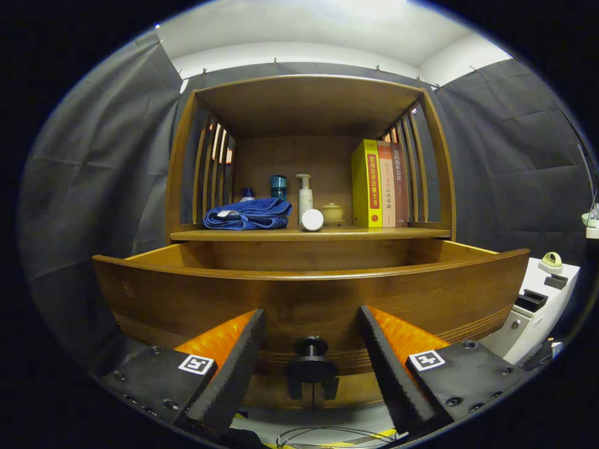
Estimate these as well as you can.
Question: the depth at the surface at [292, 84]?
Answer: 362mm

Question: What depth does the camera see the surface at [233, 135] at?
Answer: 643mm

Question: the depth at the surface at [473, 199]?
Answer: 989mm

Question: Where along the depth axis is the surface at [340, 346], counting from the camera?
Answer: 149mm

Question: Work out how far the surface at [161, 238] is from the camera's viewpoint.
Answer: 922mm

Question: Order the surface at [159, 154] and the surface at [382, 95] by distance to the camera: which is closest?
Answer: The surface at [382, 95]

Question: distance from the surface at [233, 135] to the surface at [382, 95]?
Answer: 511mm

